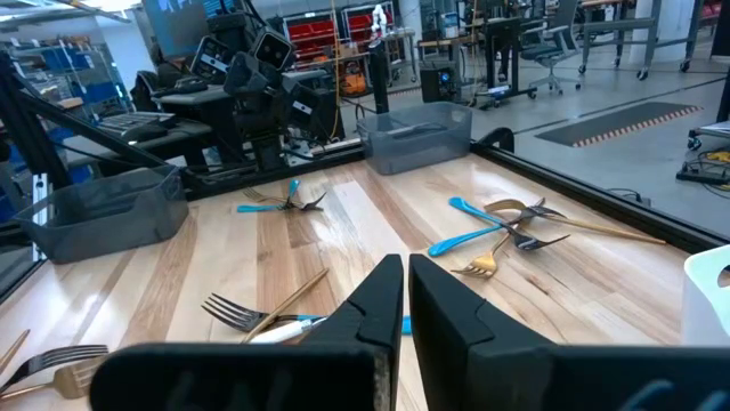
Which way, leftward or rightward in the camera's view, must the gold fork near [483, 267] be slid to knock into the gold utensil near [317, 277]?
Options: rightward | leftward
leftward
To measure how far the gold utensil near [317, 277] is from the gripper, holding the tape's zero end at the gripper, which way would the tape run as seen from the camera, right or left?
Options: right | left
left
